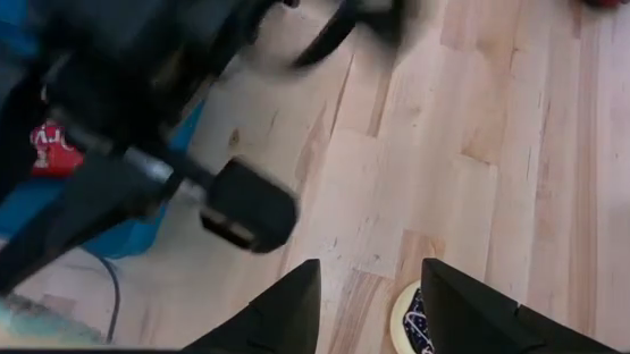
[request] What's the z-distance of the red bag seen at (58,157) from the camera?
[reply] 10.8 inches
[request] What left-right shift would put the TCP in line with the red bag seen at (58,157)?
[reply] 8.8 inches left
